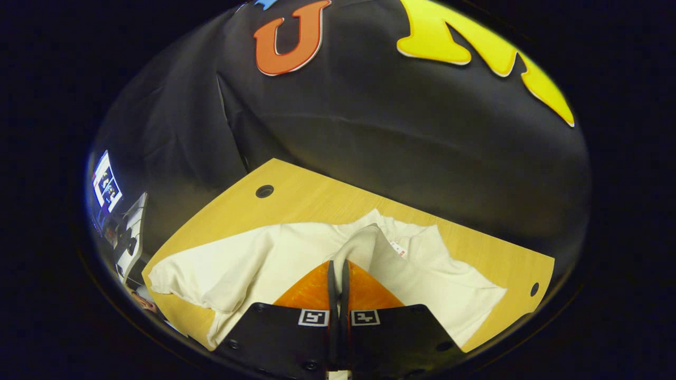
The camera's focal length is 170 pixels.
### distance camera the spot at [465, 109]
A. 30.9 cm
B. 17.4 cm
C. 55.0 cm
B. 17.4 cm

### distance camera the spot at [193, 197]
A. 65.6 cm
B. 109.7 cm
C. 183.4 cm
A. 65.6 cm

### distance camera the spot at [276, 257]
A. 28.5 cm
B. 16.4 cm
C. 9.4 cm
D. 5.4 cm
A. 28.5 cm

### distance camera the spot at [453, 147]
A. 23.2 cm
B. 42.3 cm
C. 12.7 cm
A. 23.2 cm

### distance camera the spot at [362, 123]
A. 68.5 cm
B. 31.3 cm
B. 31.3 cm

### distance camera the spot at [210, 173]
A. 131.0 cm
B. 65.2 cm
B. 65.2 cm

